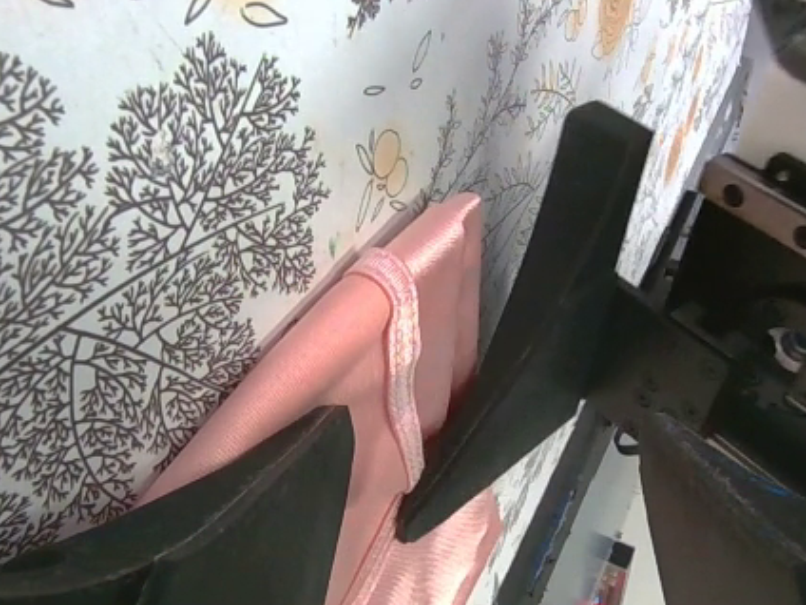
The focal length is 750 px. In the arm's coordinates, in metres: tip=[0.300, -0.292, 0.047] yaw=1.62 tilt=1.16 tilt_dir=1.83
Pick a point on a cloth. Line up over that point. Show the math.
Cloth: at (386, 347)
Spot straight below the gripper: (381, 390)
Error right in the image ~ 0.003 m
Error up in the image ~ 0.011 m
Image right, in the arm's axes = (cos(yaw), sin(yaw)) = (cos(1.62), sin(1.62)) = (-0.049, 0.999)
Image up, in the arm's axes = (-sin(yaw), cos(yaw)) = (-0.999, -0.049)
Move = error right * image right + error up * image up = 0.003 * (-0.049, 0.999) + 0.011 * (-0.999, -0.049) = (-0.011, 0.002) m
Target = tip + move = (0.300, -0.292) + (-0.011, 0.002) = (0.289, -0.290) m
Distance to move = sqrt((-0.011)**2 + 0.002**2) = 0.011 m
Lined up already (within 0.02 m)? 0.011 < 0.02, so yes
